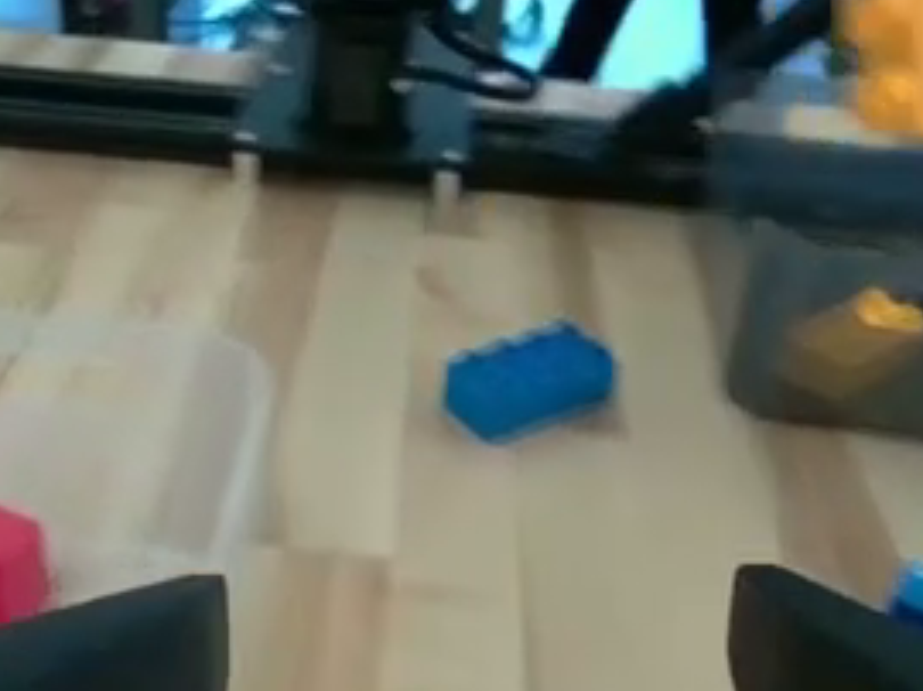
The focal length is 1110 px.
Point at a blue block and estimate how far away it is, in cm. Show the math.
Position in the image: (528, 381)
Edges: (446, 409), (605, 356)
Span in the image = sqrt((605 - 446)**2 + (409 - 356)**2) = 168 px
Real span ~ 6.8 cm
Depth = focal length * real span / span in the image = 1110 * 6.8 / 168 = 44.9 cm
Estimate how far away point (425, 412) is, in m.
0.44
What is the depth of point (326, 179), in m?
0.60
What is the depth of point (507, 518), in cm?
38.9
